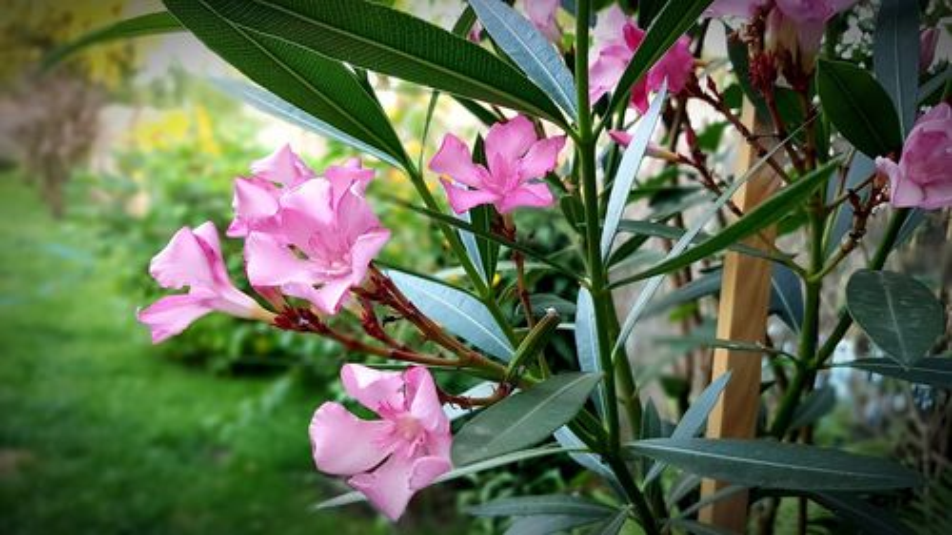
### I need to know which is nearer the camera, the pink flower located at x=385, y=438 or the plant stem located at x=833, y=339.
pink flower

### What gripper opening do I need for the pink flower located at x=385, y=438, in millimeters?
48

### Width across the oleander blossom located at x=318, y=238, please. (in millimeters)
49

### From the pink flower located at x=385, y=438, how far is the oleander blossom located at x=318, y=238, in millimeters?
71

### Nearer to camera: the wooden stake, or the oleander blossom located at x=318, y=238?
oleander blossom

### The narrow lance-shaped leaf located at x=777, y=465 is how far from the camera, in millimeters?
510

